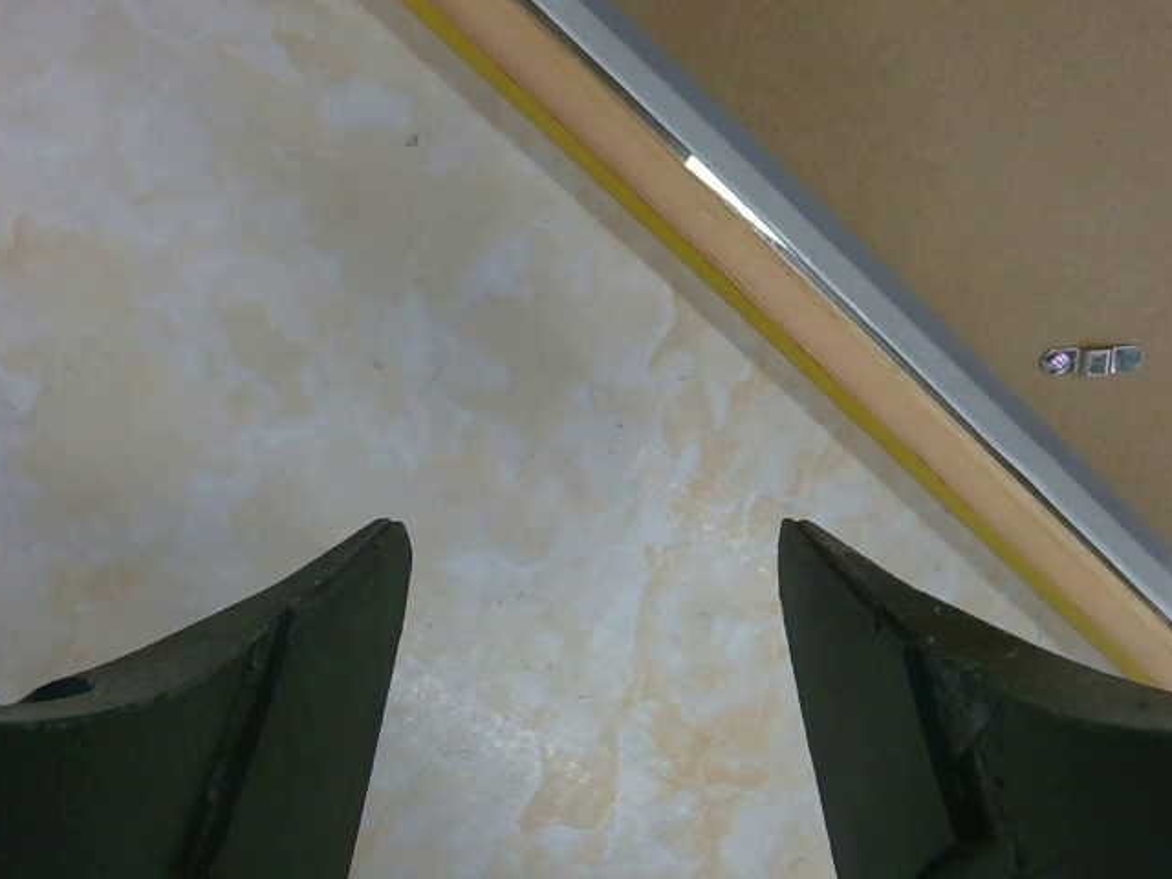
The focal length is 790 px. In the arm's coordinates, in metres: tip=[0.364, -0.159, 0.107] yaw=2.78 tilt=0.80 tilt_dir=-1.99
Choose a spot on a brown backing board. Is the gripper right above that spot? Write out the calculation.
Brown backing board: pixel (1083, 156)
Where the gripper would land: (574, 482)
Offset right in the picture ≈ 0.128 m
Offset up in the picture ≈ 0.087 m
Picture right, in the arm's axes = (cos(yaw), sin(yaw)) = (cos(2.78), sin(2.78)) = (-0.935, 0.354)
Picture up, in the arm's axes = (-sin(yaw), cos(yaw)) = (-0.354, -0.935)
Move = offset right × picture right + offset up × picture up = 0.128 × (-0.935, 0.354) + 0.087 × (-0.354, -0.935) = (-0.150, -0.036) m
New position = tip + move = (0.364, -0.159) + (-0.150, -0.036) = (0.214, -0.195) m
Length of the move = √((-0.150)² + (-0.036)²) = 0.154 m
Lined up (within 0.02 m)? 0.154 ≥ 0.02, so no
